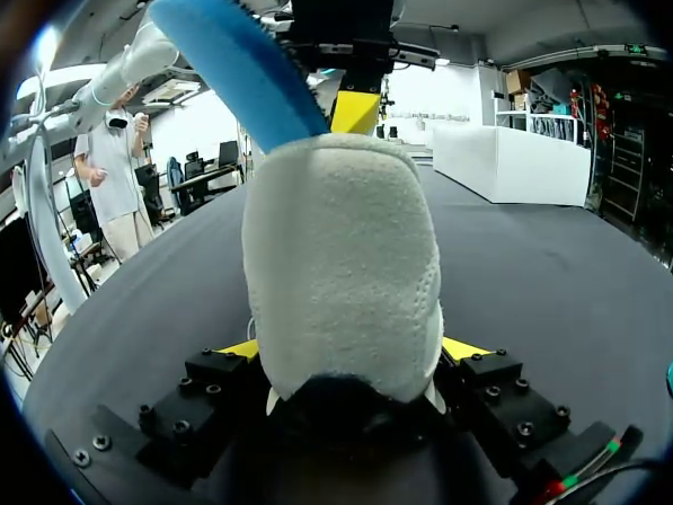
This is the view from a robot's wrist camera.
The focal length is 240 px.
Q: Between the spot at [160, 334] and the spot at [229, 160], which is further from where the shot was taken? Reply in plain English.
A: Looks like the spot at [229, 160].
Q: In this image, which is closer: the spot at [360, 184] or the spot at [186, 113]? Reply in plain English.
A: That would be the spot at [360, 184].
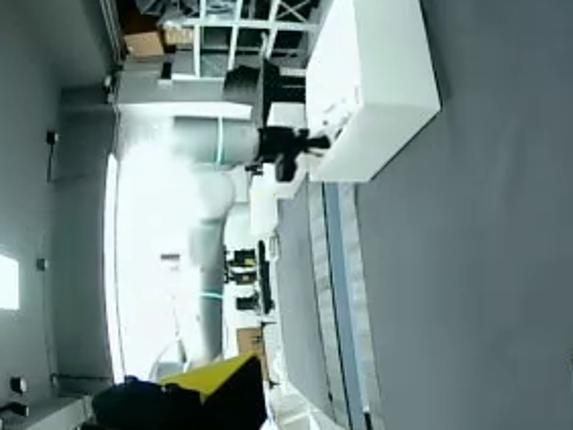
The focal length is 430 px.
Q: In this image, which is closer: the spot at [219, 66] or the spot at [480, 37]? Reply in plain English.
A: That would be the spot at [480, 37].
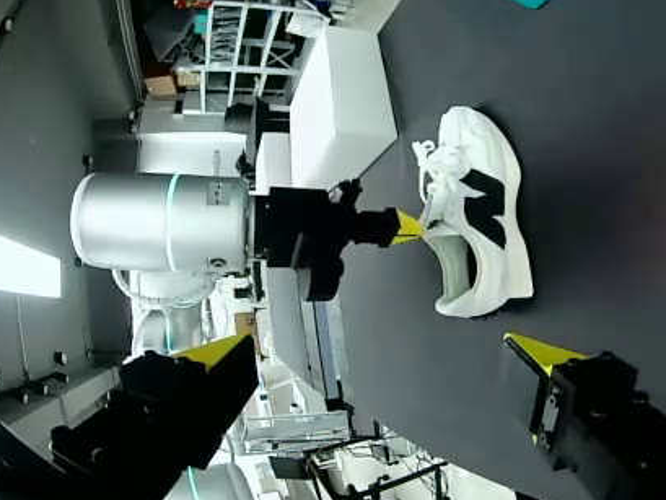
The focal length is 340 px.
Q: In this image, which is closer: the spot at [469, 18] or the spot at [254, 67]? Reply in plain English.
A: That would be the spot at [469, 18].
